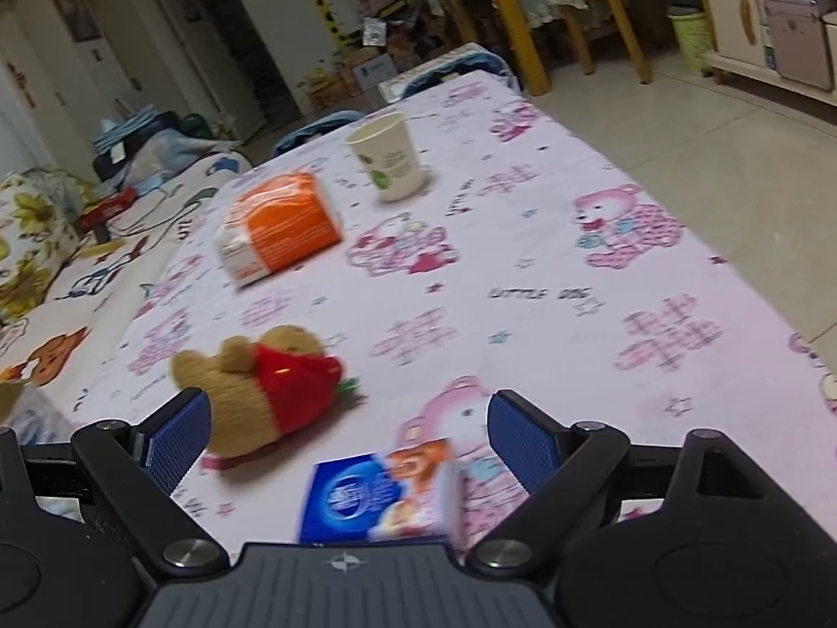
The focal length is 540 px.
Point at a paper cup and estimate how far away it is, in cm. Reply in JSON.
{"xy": [389, 166], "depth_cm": 48.2}
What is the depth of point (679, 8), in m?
1.274
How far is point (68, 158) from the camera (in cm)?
239.9
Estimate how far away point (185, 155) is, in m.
1.701
